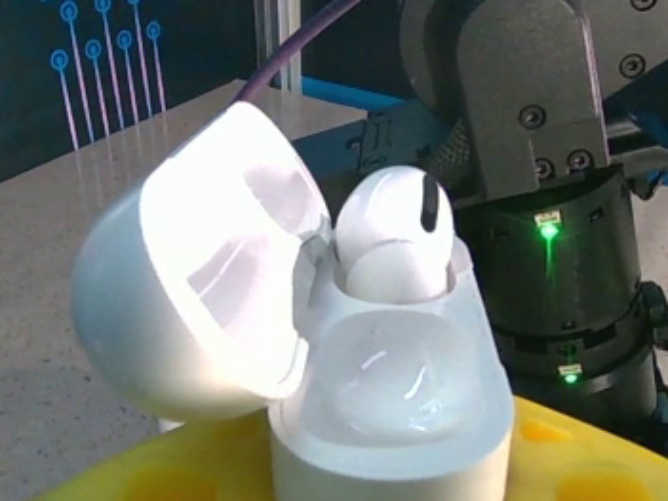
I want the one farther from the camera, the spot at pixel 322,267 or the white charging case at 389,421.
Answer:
The spot at pixel 322,267 sits farther back.
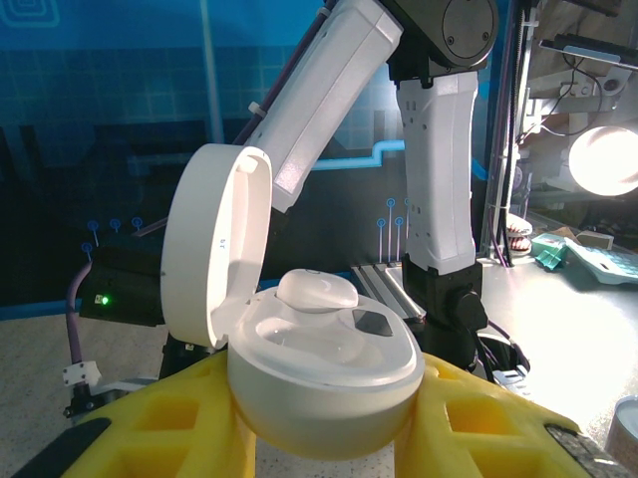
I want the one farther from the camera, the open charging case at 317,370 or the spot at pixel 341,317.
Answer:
The spot at pixel 341,317 sits farther back.
